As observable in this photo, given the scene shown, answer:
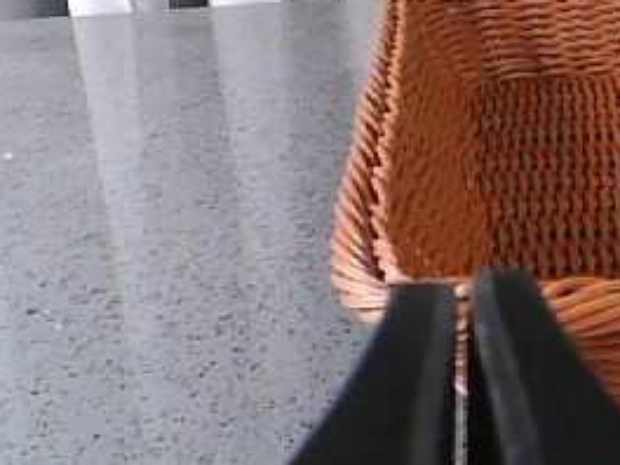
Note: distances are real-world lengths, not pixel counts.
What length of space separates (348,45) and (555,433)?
60.1 centimetres

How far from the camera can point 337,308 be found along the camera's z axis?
1.309 feet

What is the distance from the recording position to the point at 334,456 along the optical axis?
0.083 metres

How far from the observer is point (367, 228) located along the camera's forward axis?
0.984ft

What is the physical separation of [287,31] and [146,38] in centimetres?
9.0

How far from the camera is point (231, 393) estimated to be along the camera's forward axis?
0.366 m

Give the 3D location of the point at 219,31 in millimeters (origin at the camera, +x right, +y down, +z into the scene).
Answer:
(-57, -125, 726)

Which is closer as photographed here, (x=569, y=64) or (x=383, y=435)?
(x=383, y=435)

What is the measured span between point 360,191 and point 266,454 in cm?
7.7

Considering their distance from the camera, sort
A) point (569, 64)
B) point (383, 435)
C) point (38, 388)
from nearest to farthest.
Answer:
point (383, 435) → point (38, 388) → point (569, 64)

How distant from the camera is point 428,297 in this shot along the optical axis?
0.364 feet

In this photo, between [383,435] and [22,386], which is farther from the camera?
[22,386]

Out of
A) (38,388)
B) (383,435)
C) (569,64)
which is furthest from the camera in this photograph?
(569,64)

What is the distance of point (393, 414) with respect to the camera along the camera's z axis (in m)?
0.089

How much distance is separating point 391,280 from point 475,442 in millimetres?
170

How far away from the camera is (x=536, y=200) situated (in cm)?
42.7

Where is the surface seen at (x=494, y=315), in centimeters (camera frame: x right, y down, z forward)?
(1.6, 0.8, 10.4)

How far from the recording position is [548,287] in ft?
0.834

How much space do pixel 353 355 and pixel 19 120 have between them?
311 mm

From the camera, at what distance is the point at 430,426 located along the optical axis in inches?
3.44

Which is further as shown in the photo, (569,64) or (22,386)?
(569,64)

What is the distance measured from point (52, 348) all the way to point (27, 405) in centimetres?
3.1

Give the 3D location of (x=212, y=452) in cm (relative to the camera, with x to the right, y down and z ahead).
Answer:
(-2.6, 6.0, 34.2)
